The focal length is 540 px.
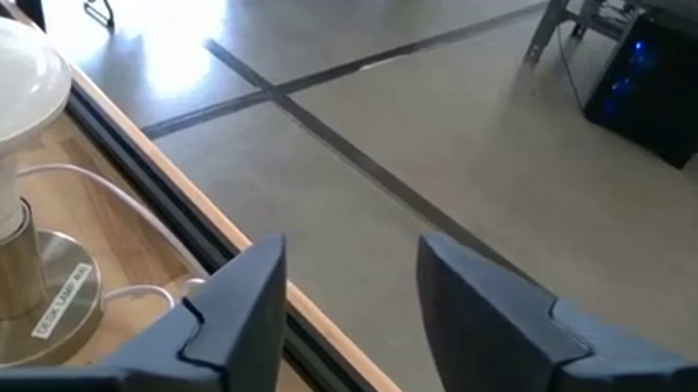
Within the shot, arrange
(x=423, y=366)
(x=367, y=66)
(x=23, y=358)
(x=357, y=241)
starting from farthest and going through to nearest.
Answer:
1. (x=367, y=66)
2. (x=357, y=241)
3. (x=423, y=366)
4. (x=23, y=358)

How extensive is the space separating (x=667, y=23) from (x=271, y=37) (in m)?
1.630

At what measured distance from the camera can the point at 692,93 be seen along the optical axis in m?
2.143

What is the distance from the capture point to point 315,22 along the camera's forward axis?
2635 mm

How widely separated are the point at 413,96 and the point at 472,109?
0.847ft

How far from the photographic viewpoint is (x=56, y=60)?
0.218 meters

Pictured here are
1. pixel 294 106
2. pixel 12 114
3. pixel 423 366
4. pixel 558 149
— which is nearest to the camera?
pixel 12 114

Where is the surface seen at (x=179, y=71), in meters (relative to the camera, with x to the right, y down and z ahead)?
(-0.670, -0.492, 2.056)

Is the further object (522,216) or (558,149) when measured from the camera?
(558,149)

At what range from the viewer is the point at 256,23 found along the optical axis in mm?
2494

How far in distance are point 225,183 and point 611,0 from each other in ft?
7.512

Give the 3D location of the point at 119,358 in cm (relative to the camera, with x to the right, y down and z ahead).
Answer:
(-2.6, 1.8, 6.0)

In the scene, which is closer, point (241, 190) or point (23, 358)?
point (23, 358)

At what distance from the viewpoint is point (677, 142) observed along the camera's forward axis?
7.355 ft

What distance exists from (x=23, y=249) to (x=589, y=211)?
1.957 meters

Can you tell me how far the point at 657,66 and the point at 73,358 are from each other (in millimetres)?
2421

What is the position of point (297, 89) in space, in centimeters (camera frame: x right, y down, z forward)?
(-20.6, -42.7, 212.6)

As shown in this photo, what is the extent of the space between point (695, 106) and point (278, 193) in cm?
168.1

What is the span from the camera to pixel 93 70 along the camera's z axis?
1947 mm

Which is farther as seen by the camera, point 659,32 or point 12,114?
point 659,32

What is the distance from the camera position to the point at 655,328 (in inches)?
62.89

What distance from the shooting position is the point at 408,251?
160.0cm

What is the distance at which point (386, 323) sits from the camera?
1.389 m
